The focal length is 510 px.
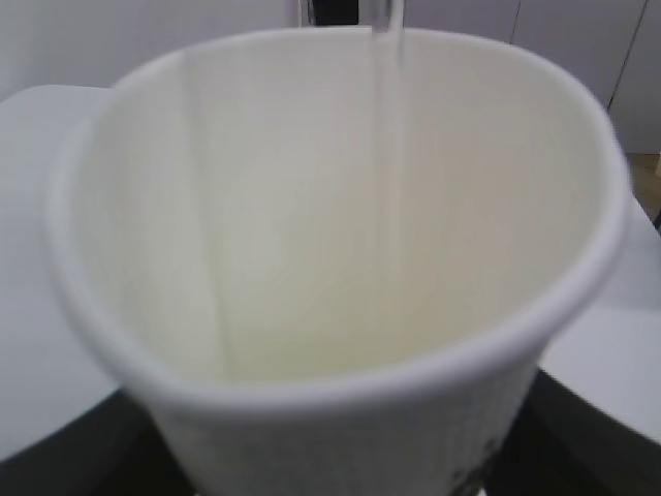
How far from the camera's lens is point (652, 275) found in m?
0.316

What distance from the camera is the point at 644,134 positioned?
155.8cm

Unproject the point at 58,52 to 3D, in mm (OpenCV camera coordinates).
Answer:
(-303, -199, 571)

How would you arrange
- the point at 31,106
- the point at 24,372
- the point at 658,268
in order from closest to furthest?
the point at 24,372, the point at 658,268, the point at 31,106

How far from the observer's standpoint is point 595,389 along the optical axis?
24.8 cm

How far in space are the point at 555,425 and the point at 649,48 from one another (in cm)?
164.8

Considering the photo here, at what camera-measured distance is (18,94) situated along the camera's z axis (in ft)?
1.680

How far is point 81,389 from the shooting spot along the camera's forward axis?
23.9cm

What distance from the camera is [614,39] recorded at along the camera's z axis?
1.358 meters

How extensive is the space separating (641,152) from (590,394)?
162.9 cm

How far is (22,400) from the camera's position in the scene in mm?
233

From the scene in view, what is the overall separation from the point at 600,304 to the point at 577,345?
0.130ft

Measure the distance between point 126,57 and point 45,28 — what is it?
113 mm

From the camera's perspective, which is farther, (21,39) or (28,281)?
(21,39)

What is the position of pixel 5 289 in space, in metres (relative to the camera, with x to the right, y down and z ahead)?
(-0.184, 0.033, 0.290)

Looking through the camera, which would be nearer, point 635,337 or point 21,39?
point 635,337

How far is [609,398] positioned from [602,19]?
1.366 meters

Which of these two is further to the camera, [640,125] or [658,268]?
[640,125]

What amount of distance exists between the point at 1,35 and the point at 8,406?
1.404 ft

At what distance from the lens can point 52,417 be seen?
0.227m

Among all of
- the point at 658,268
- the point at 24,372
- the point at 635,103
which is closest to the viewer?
the point at 24,372

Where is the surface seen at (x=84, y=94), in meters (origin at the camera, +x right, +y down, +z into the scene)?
(-0.247, -0.137, 0.514)

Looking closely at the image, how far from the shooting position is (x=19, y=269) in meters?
0.304
